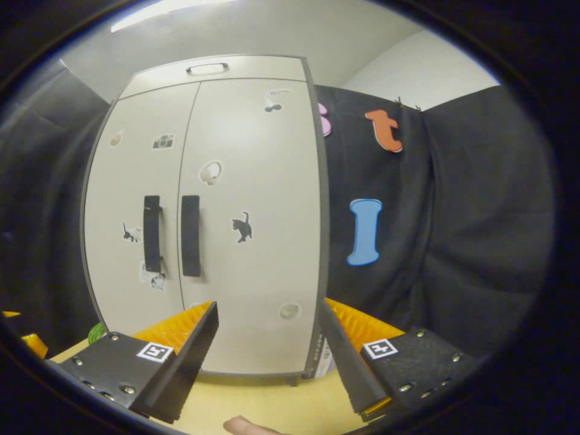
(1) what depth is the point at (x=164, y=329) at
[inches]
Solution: 3.2 inches
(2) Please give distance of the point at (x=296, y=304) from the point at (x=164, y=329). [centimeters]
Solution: 29.2 centimeters
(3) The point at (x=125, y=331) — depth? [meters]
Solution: 0.252 meters
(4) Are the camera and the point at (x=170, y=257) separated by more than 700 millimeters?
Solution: nope
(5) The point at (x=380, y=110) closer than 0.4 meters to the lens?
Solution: nope
